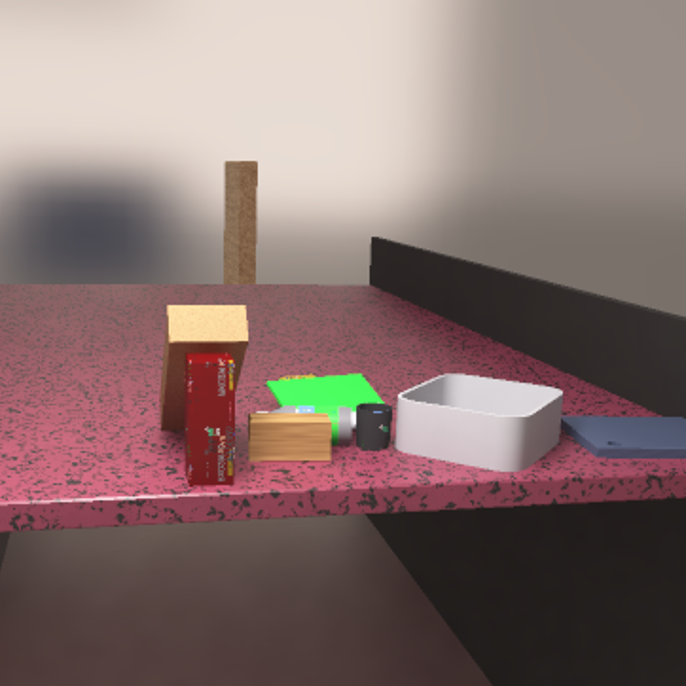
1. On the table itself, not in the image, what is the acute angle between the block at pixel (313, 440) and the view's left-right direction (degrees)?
8 deg
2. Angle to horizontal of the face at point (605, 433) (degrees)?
1 deg
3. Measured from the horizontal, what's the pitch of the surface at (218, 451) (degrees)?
90 deg
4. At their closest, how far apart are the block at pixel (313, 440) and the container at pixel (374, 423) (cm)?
4.1 centimetres
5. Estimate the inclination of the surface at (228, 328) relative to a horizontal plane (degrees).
51 deg
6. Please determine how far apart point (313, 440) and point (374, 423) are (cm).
8.3 centimetres
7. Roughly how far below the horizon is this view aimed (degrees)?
10 deg
